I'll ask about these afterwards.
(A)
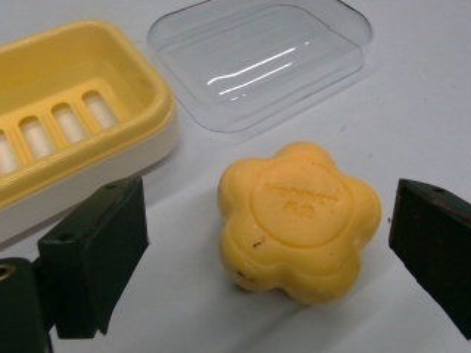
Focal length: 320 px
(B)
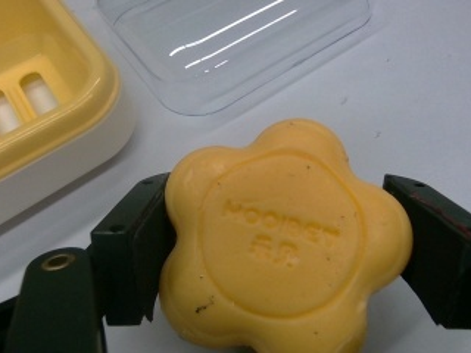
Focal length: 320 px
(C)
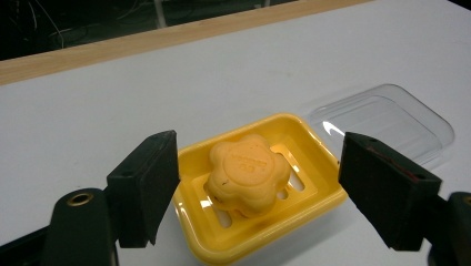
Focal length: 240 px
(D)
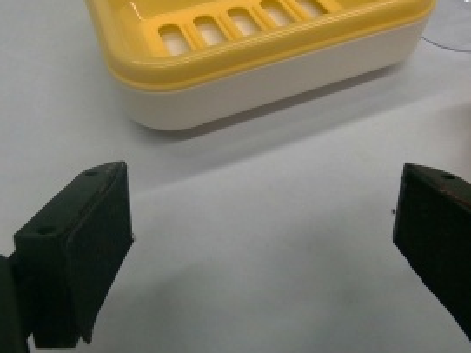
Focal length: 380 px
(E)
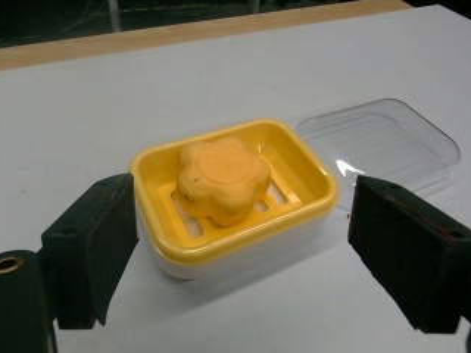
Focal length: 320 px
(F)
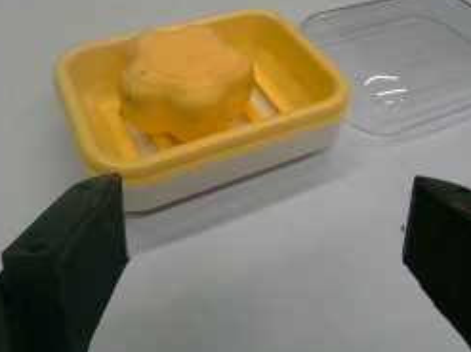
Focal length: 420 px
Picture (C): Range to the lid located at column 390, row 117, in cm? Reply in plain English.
The photo places the lid located at column 390, row 117 at a depth of 27.3 cm.
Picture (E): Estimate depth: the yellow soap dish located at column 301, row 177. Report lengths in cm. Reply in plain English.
Seen from the camera, the yellow soap dish located at column 301, row 177 lies at a depth of 24.5 cm.
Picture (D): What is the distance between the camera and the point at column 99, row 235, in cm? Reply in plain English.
From the lens, the point at column 99, row 235 is about 7.7 cm away.
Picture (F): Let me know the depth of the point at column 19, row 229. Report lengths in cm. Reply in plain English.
The estimated depth of the point at column 19, row 229 from the camera is 18.0 cm.
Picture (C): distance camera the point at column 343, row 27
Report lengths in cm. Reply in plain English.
The z-distance from the camera to the point at column 343, row 27 is 39.5 cm.
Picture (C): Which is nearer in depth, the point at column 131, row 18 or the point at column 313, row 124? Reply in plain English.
Of the point at column 131, row 18 and the point at column 313, row 124, the camera is closer to the point at column 313, row 124.
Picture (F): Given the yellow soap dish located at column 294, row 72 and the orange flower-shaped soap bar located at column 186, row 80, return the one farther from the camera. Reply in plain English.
Of the yellow soap dish located at column 294, row 72 and the orange flower-shaped soap bar located at column 186, row 80, the one sitting further away is the yellow soap dish.
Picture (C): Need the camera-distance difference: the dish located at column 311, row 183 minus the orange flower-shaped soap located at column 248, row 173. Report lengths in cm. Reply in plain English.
With the orange flower-shaped soap located at column 248, row 173 set to zero depth, the dish located at column 311, row 183 sits at 3.6 cm.
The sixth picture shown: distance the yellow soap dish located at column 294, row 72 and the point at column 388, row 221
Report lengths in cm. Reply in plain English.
As the crow flies, the yellow soap dish located at column 294, row 72 to the point at column 388, row 221 is 9.3 cm.
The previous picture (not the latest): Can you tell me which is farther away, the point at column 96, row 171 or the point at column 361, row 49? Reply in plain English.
Looking at the point at column 96, row 171 and the point at column 361, row 49, the one further back is the point at column 361, row 49.
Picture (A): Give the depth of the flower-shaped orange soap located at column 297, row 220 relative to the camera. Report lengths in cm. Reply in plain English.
From the lens, the flower-shaped orange soap located at column 297, row 220 is about 11.1 cm away.
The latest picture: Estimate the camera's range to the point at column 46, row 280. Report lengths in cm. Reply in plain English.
The point at column 46, row 280 is at a depth of 6.4 cm.
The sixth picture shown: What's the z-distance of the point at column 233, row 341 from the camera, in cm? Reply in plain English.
From the lens, the point at column 233, row 341 is about 15.7 cm away.
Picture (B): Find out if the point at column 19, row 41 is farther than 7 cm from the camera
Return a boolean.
True
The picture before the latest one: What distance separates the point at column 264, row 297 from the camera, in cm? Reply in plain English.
Seen from the camera, the point at column 264, row 297 lies at a depth of 20.1 cm.
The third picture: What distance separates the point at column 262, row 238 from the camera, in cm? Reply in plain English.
Judging by eye, the point at column 262, row 238 is 15.6 cm from the camera.
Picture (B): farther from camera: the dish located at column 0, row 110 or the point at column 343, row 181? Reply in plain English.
Between the dish located at column 0, row 110 and the point at column 343, row 181, the one lying at greater depth is the dish located at column 0, row 110.
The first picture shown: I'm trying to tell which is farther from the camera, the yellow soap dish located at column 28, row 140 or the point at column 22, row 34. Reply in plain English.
Between the yellow soap dish located at column 28, row 140 and the point at column 22, row 34, the one lying at greater depth is the point at column 22, row 34.
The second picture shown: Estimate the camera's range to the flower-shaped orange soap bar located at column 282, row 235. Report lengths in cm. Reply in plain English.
Looking through the camera, the flower-shaped orange soap bar located at column 282, row 235 is about 6.8 cm away.
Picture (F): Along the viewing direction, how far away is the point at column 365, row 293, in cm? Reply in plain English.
The depth of the point at column 365, row 293 is 17.3 cm.
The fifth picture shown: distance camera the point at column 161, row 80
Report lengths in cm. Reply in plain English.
From the lens, the point at column 161, row 80 is about 33.9 cm away.
